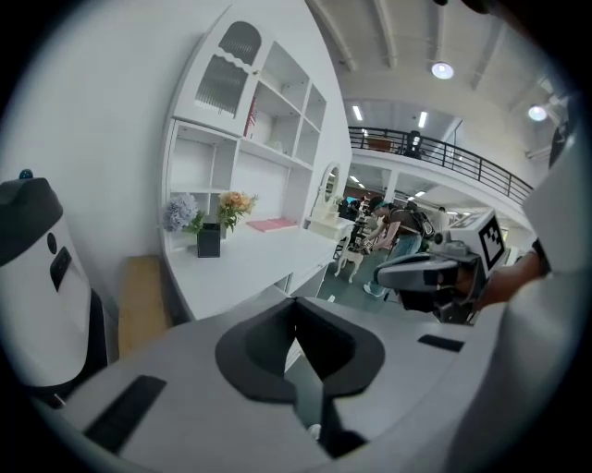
- is pixel (287, 245) nearer to camera compared to pixel (279, 212)
Yes or no?
- yes
- Can you measure pixel (279, 212) to pixel (367, 154)?
- 4.1 metres
- What's the depth of pixel (283, 151) in this frame?
- 0.9 metres
- What distance separates pixel (367, 154) from the camera?
- 3.7 metres
- How far is pixel (245, 180) from where the picture was taken?
- 0.9 metres
- How far away from the viewer does pixel (417, 185) sit?
- 3.7 metres
- Could you estimate how far pixel (351, 189) is from the camera?
- 5.0 metres
